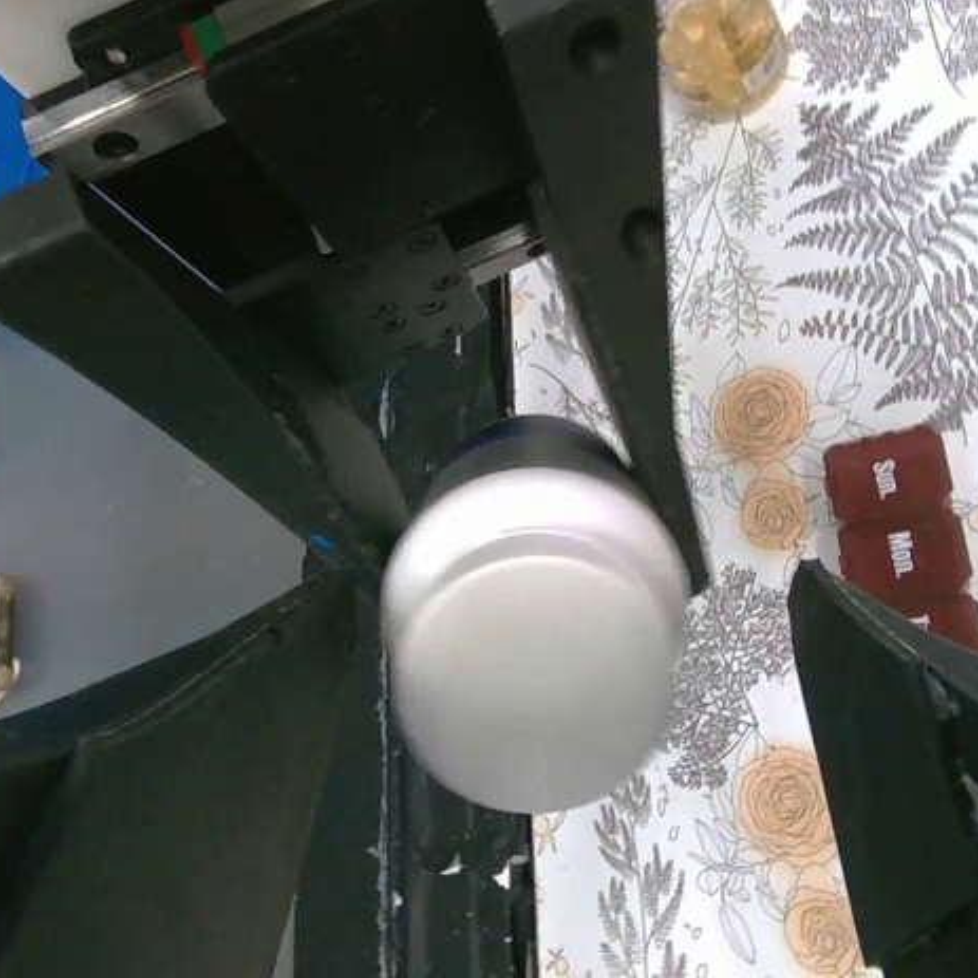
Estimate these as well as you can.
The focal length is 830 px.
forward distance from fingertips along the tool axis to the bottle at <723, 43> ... 10 inches
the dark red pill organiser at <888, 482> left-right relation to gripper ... right
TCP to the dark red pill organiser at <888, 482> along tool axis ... 4 inches
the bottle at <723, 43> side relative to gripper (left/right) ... right
